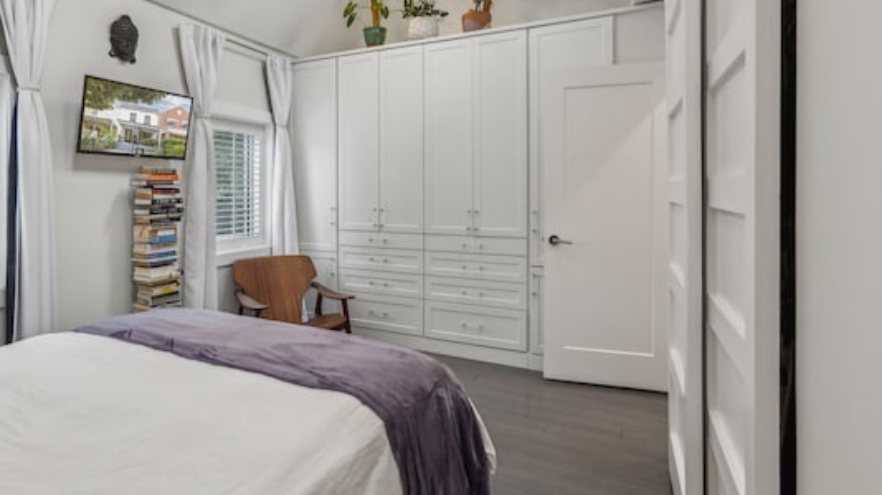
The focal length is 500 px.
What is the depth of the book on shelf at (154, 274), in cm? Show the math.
Edges: (132, 274), (182, 274)
Real size: about 33.1 cm
Size in pixels = 182 - 132 = 50 px
Distance from the camera = focal length * real size / size in pixels = 500 * 33.1 / 50 = 331.0 cm
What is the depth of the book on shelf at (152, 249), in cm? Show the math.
Edges: (132, 250), (179, 249)
Real size: about 31.6 cm
Size in pixels = sqrt((179 - 132)^2 + (250 - 249)^2) = 47 px
Distance from the camera = focal length * real size / size in pixels = 500 * 31.6 / 47 = 336.2 cm
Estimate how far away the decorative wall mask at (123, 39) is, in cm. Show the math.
Edges: (124, 14), (124, 63)
Real size: about 32.5 cm
Size in pixels = 63 - 14 = 49 px
Distance from the camera = focal length * real size / size in pixels = 500 * 32.5 / 49 = 331.6 cm
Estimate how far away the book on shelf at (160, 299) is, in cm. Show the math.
Edges: (134, 301), (180, 299)
Real size: about 31.5 cm
Size in pixels = sqrt((180 - 134)^2 + (301 - 299)^2) = 46 px
Distance from the camera = focal length * real size / size in pixels = 500 * 31.5 / 46 = 342.4 cm
